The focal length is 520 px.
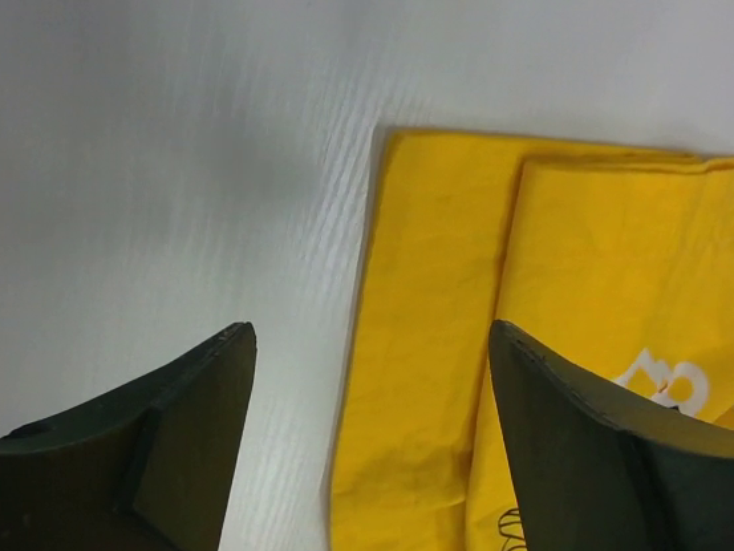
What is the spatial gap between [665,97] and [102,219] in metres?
0.24

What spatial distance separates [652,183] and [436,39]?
12.3 cm

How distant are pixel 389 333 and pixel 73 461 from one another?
174 mm

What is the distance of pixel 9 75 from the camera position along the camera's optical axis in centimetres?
14.0

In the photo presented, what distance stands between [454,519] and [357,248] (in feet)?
0.58

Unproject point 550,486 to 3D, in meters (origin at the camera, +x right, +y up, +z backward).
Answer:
(0.035, -0.040, -0.098)

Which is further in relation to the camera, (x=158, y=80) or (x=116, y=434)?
(x=158, y=80)

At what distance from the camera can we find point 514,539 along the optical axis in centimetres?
30.0

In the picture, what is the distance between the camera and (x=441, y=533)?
29.4cm

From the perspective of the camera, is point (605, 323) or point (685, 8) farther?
point (605, 323)

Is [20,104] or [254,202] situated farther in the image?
[254,202]

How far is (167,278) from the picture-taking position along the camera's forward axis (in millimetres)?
182

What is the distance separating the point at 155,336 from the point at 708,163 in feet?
0.87

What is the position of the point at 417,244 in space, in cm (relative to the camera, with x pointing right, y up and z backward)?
(2.1, 1.3, -21.4)

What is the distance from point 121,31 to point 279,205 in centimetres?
7.1

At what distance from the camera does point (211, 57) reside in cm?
15.6

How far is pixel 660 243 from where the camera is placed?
0.25 meters

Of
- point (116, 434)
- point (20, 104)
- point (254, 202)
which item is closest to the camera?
point (116, 434)

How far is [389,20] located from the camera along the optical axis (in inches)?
6.75

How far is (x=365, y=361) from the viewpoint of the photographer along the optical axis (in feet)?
0.76

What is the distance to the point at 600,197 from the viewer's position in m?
0.22

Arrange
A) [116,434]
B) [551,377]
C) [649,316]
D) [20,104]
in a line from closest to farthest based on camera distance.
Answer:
1. [116,434]
2. [551,377]
3. [20,104]
4. [649,316]

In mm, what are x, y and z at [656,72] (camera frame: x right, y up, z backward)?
(127, 89, -223)
